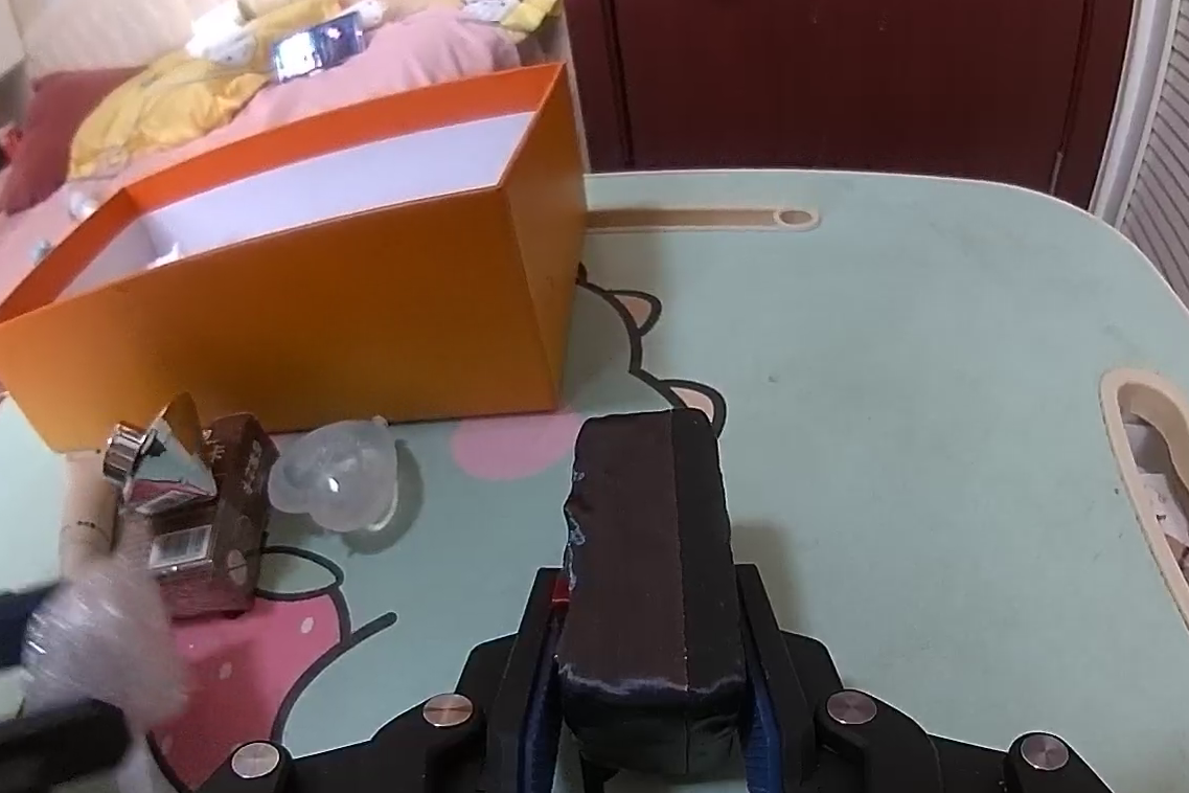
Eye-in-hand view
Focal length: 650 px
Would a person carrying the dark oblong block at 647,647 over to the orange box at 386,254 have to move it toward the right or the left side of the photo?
left
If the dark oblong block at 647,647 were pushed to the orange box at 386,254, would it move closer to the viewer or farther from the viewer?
farther
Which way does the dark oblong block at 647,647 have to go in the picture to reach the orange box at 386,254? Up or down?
up
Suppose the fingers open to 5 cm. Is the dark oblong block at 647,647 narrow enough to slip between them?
yes
